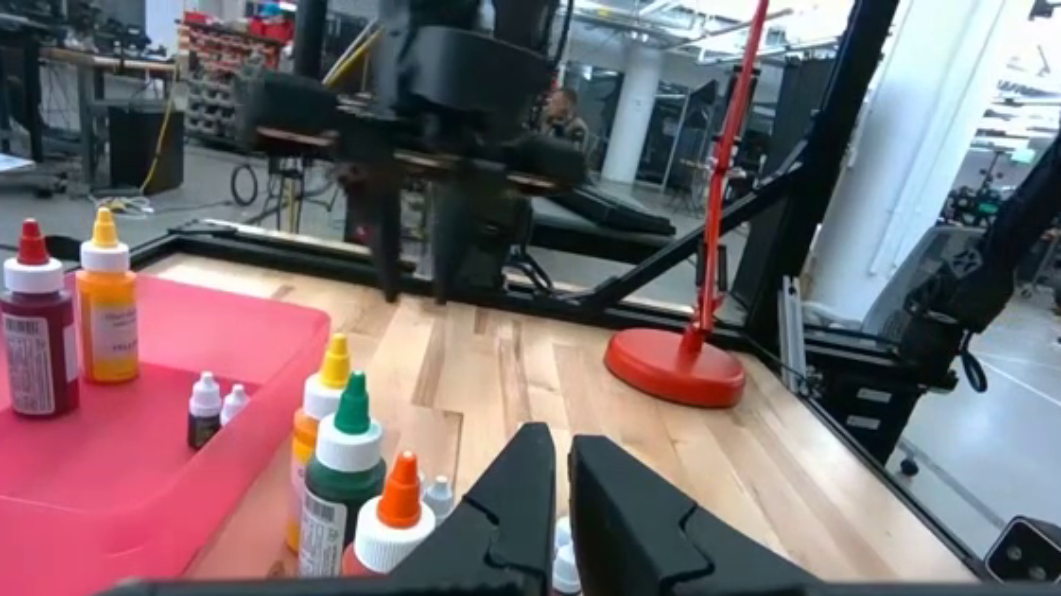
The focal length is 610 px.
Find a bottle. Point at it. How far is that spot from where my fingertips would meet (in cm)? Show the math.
Where the fingertips would meet: at (568, 452), depth: about 11.0 cm
Bottle: at (34, 301), depth: about 36.5 cm
Forward = object depth - fingertip depth = 36.5 - 11.0 = 25.5 cm
Right of the fingertips: about -29.8 cm
Down from the fingertips: about -4.6 cm
Straight-line distance = sqrt(forward^2 + right^2 + down^2) = sqrt(25.5^2 + (-29.8)^2 + (-4.6)^2) = 39.5 cm
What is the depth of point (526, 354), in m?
0.633
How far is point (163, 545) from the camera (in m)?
0.274
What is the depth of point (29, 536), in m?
0.249
